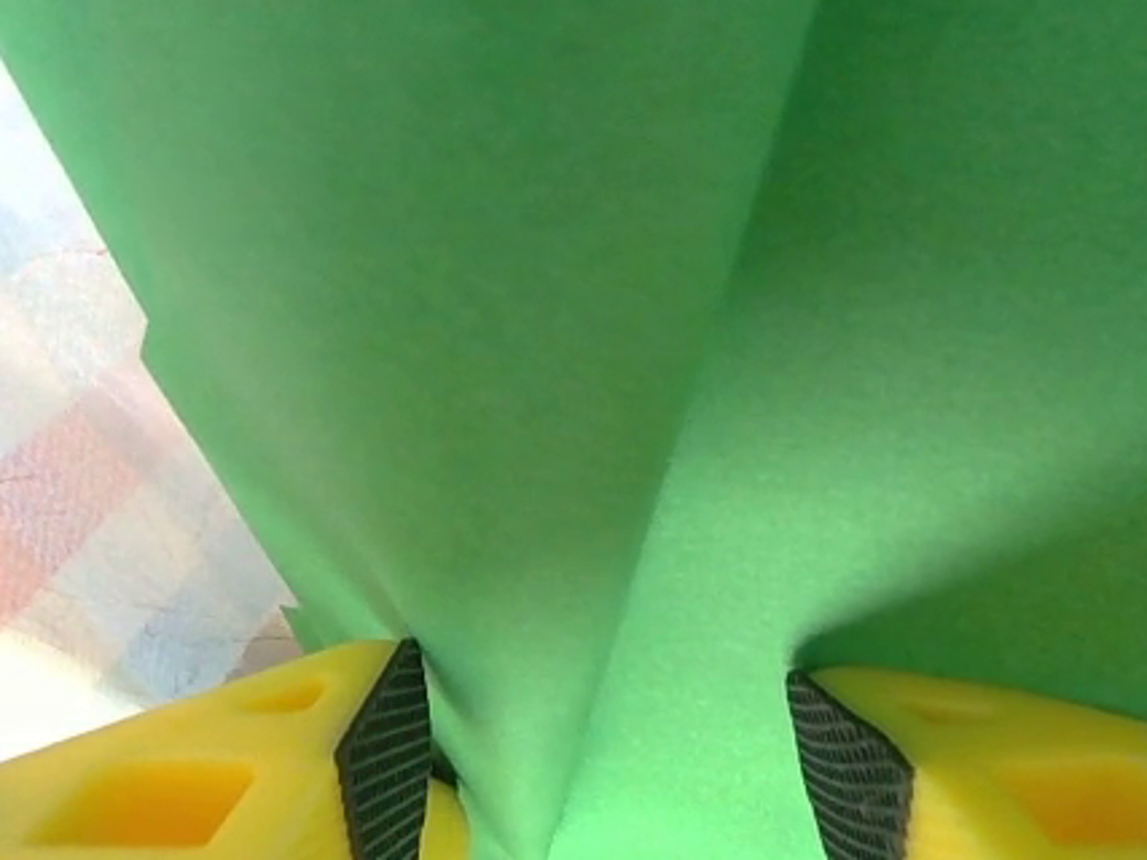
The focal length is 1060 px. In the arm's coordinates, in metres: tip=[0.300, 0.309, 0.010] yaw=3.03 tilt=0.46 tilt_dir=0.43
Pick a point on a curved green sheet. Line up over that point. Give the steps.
Curved green sheet: at (769, 157)
Where the gripper would land: (636, 672)
Gap right in the picture ≈ 0.007 m
Gap up in the picture ≈ 0.055 m
Picture right, in the arm's axes = (cos(yaw), sin(yaw)) = (cos(3.03), sin(3.03)) = (-0.994, 0.111)
Picture up, in the arm's axes = (-sin(yaw), cos(yaw)) = (-0.111, -0.994)
Move = gap right × picture right + gap up × picture up = 0.007 × (-0.994, 0.111) + 0.055 × (-0.111, -0.994) = (-0.013, -0.054) m
Target = tip + move = (0.300, 0.309) + (-0.013, -0.054) = (0.287, 0.255) m
Length of the move = √((-0.013)² + (-0.054)²) = 0.056 m
Lined up before the move (within 0.02 m)? 0.056 ≥ 0.02, so no
